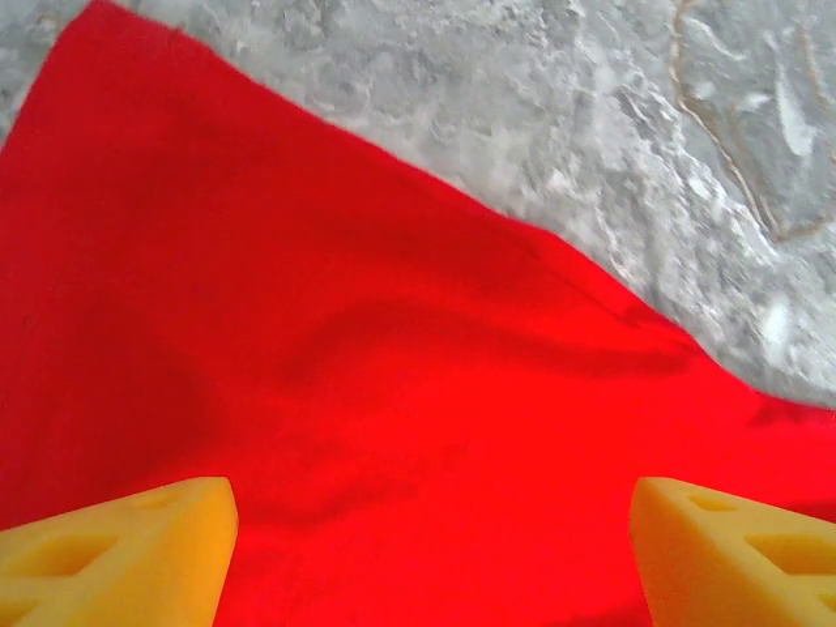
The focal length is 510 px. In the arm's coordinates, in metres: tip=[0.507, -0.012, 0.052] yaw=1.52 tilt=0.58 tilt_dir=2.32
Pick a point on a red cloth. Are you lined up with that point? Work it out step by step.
Red cloth: pixel (431, 401)
Going straight down, the gripper lands at: (378, 457)
Gap right in the picture ~ 0.013 m
Gap up in the picture ~ 0.013 m
Picture right, in the arm's axes = (cos(yaw), sin(yaw)) = (cos(1.52), sin(1.52)) = (0.051, 0.999)
Picture up, in the arm's axes = (-sin(yaw), cos(yaw)) = (-0.999, 0.051)
Move = gap right * picture right + gap up * picture up = 0.013 * (0.051, 0.999) + 0.013 * (-0.999, 0.051) = (-0.012, 0.014) m
Target = tip + move = (0.507, -0.012) + (-0.012, 0.014) = (0.495, 0.002) m
Distance to move = sqrt((-0.012)**2 + 0.014**2) = 0.018 m
Lined up (within 0.02 m)? 0.018 < 0.02, so yes
